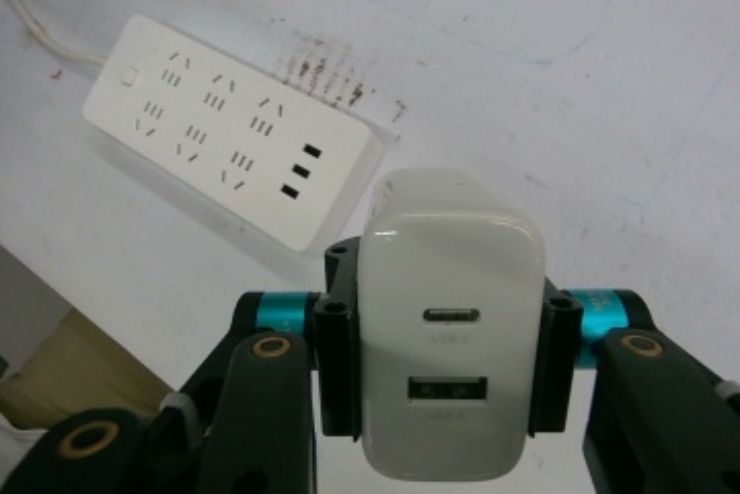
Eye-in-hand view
Suppose wrapping paper unrolled sideways across the frame reached the power strip first and the white charger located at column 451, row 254 second. Which edge, left or right, did it start at? left
With a depth crop keeping only points closer than some threshold, which of the power strip or the white charger could be kept while the other is removed? the white charger
To carry the power strip over to the white charger, should the arm head toward the left side of the frame? no
